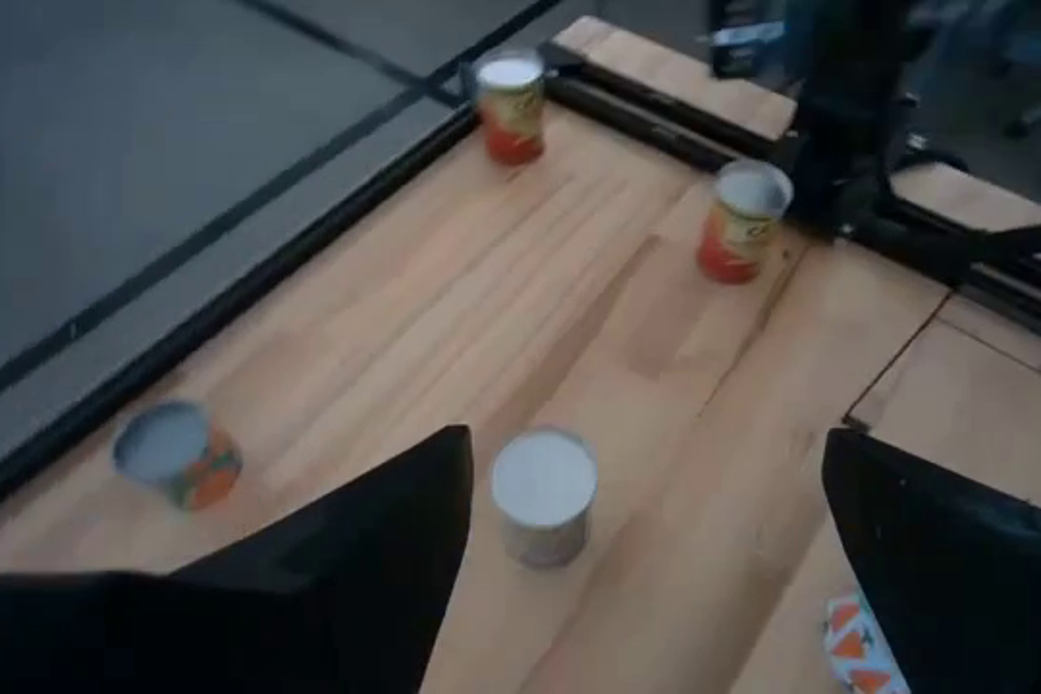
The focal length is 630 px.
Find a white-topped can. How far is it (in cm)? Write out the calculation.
Location: (544, 475)
Endpoints: (494, 498), (592, 498)
Apparent size = 592 - 494 = 98 px
Real size ~ 6.1 cm
Distance = focal length * real size / apparent size = 630 * 6.1 / 98 = 39.2 cm
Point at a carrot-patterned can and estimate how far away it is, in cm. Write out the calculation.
Location: (509, 70)
Endpoints: (509, 49), (509, 164)
Apparent size = 164 - 49 = 115 px
Real size ~ 11.6 cm
Distance = focal length * real size / apparent size = 630 * 11.6 / 115 = 63.5 cm
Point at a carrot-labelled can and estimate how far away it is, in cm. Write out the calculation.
Location: (754, 191)
Endpoints: (728, 281), (761, 163)
Apparent size = sqrt((761 - 728)**2 + (281 - 163)**2) = 123 px
Real size ~ 11.5 cm
Distance = focal length * real size / apparent size = 630 * 11.5 / 123 = 58.9 cm
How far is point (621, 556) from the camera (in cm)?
46.7
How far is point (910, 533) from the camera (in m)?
0.083
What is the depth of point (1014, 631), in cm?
6.5
